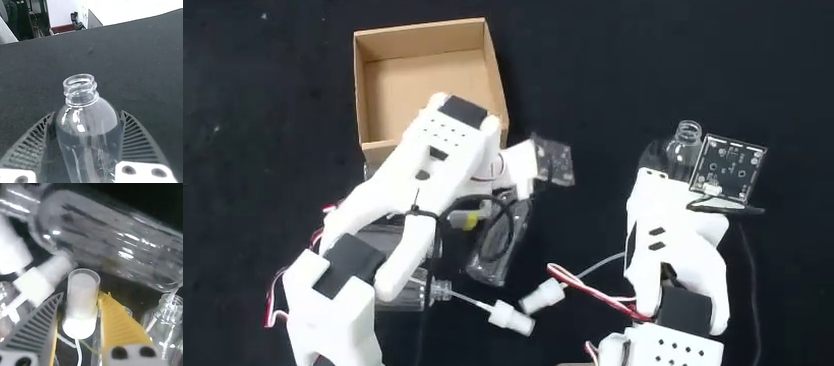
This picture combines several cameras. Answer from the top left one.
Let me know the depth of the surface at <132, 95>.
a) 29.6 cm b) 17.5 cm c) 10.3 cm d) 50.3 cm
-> a
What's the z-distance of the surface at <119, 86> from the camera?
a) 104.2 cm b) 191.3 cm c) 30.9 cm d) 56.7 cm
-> c
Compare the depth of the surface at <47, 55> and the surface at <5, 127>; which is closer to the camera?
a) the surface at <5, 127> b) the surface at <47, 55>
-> a
